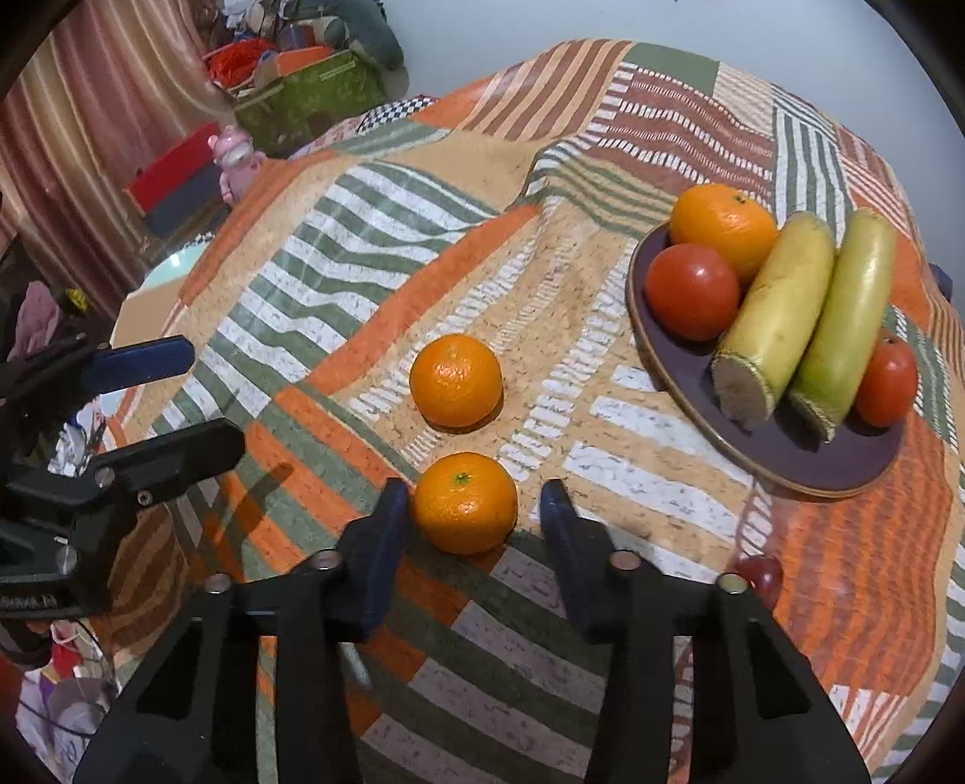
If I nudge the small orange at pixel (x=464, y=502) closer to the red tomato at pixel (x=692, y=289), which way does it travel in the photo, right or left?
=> right
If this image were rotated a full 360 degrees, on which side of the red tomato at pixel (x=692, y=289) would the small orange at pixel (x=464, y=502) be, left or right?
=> left
